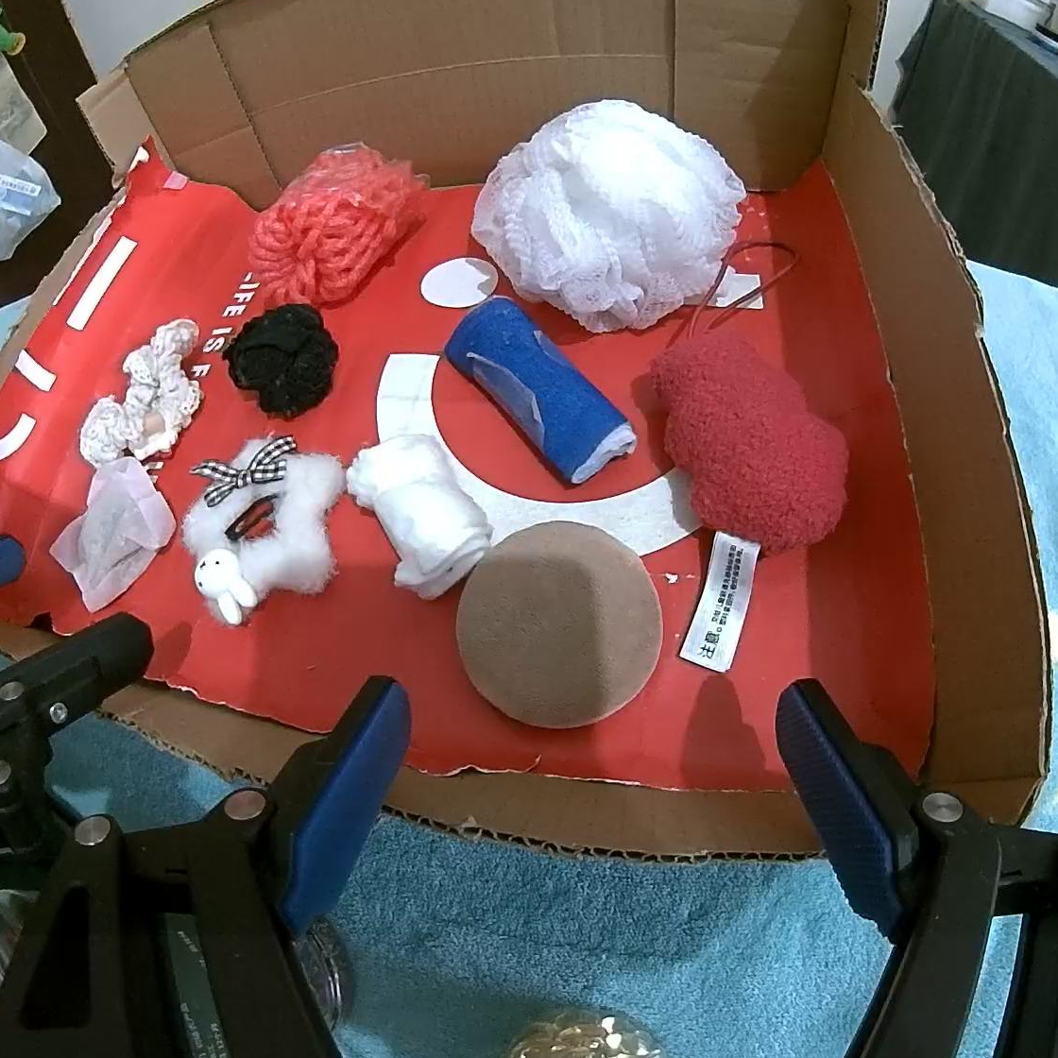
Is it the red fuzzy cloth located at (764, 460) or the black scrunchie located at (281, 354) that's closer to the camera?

The red fuzzy cloth.

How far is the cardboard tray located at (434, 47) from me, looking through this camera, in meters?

0.179 m.

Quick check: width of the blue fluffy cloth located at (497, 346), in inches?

1.0 in.

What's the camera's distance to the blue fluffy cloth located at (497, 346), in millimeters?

179 mm.

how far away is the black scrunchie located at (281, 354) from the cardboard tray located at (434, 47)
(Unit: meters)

0.153 m.

